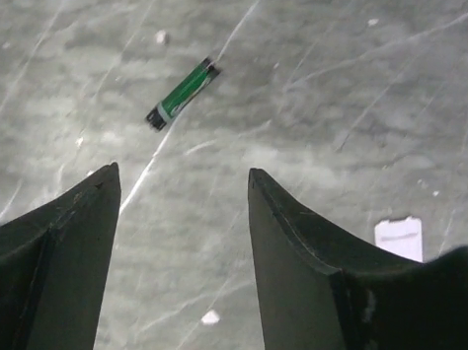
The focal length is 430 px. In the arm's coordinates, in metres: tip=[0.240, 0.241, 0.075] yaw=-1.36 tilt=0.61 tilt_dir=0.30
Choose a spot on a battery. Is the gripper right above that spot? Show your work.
Battery: pixel (168, 107)
Going straight down, the gripper lands at: (195, 126)
Error right in the picture ≈ -0.012 m
Error up in the picture ≈ 0.011 m
Picture right, in the arm's axes = (cos(yaw), sin(yaw)) = (cos(-1.36), sin(-1.36)) = (0.209, -0.978)
Picture up, in the arm's axes = (-sin(yaw), cos(yaw)) = (0.978, 0.209)
Move = error right * picture right + error up * picture up = -0.012 * (0.209, -0.978) + 0.011 * (0.978, 0.209) = (0.008, 0.014) m
Goal = tip + move = (0.240, 0.241) + (0.008, 0.014) = (0.248, 0.255) m
Distance to move = sqrt(0.008^2 + 0.014^2) = 0.016 m
Lined up (within 0.02 m)? 0.016 < 0.02, so yes
